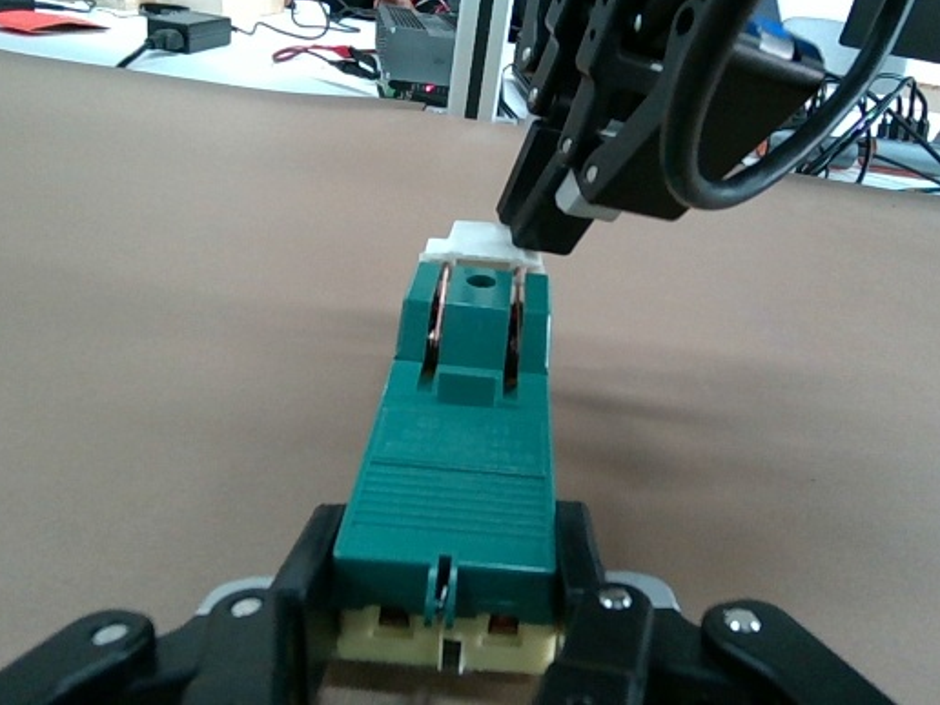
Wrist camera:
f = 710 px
If the end effector travels 5 centimetres straight along where it's pointed, does it stop short of the white handle seen at <485, 239>? yes
Lateral shift needed to align the end effector with the white handle seen at <485, 239>? I'd say 0.7 centimetres to the right.
In the end effector frame, what up/down move lines me up with the white handle seen at <485, 239>? A correction of 6.8 centimetres up.
